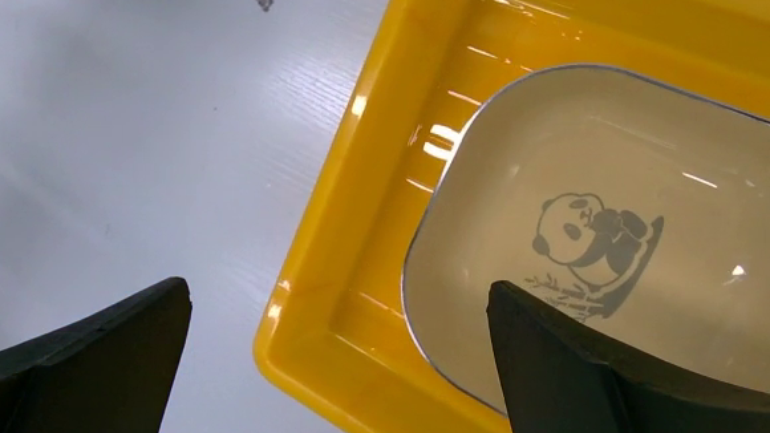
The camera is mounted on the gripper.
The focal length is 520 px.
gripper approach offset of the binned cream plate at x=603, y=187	8 cm
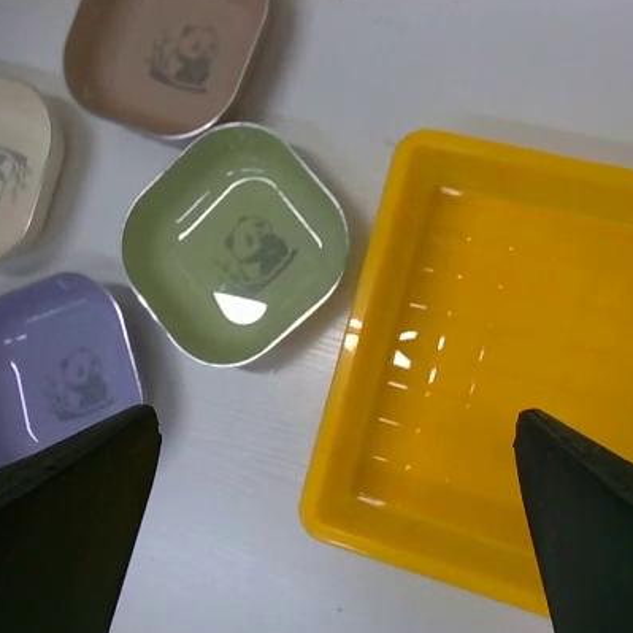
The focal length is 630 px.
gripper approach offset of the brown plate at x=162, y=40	39 cm
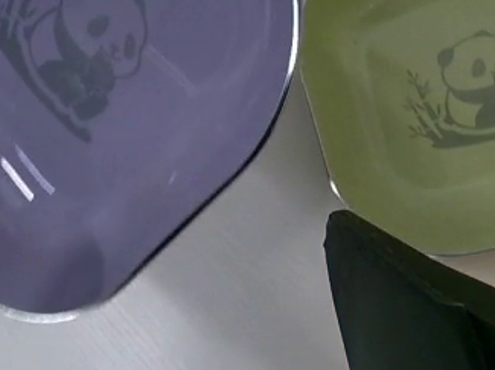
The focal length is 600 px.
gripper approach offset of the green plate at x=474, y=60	13 cm
